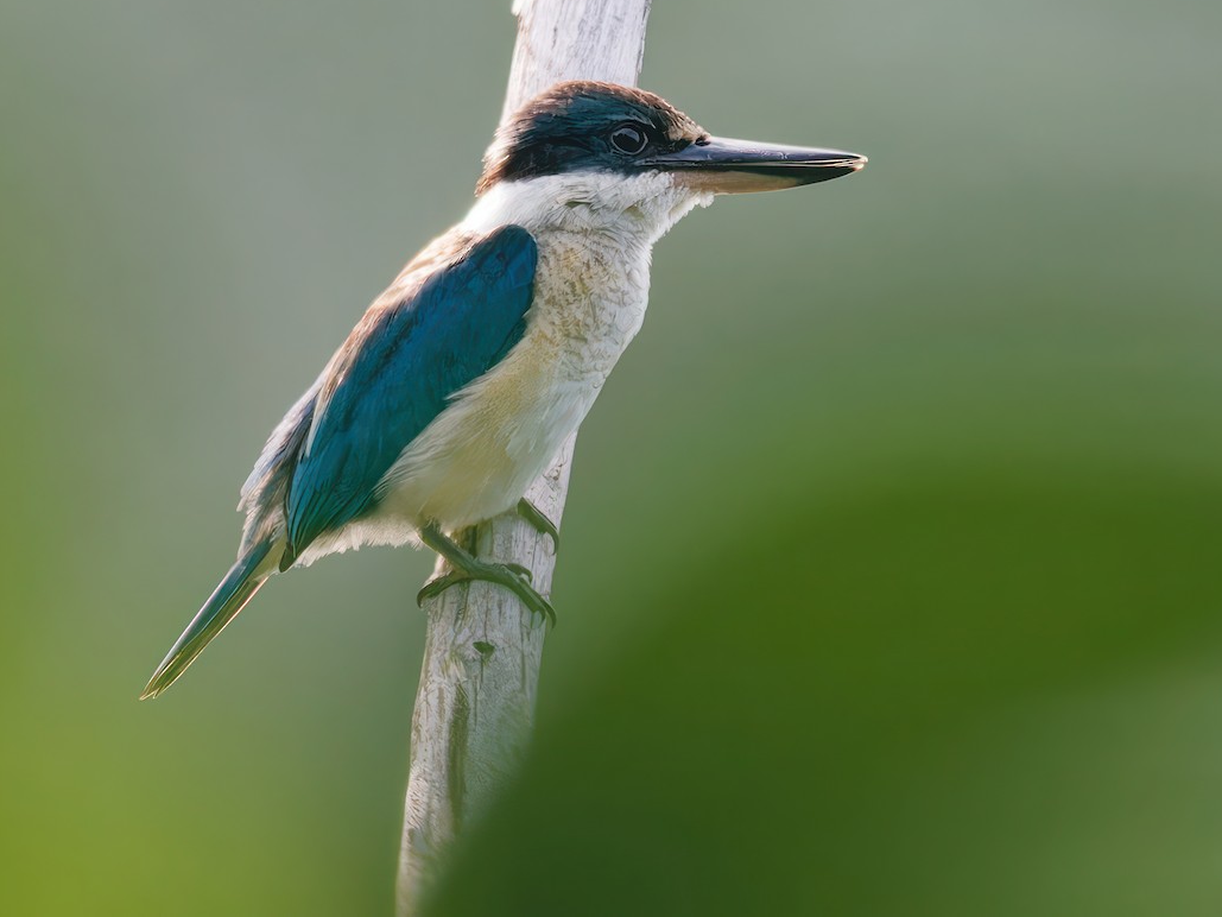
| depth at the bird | 0.513 m |
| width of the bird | 0.062 m |
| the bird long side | 0.208 m |
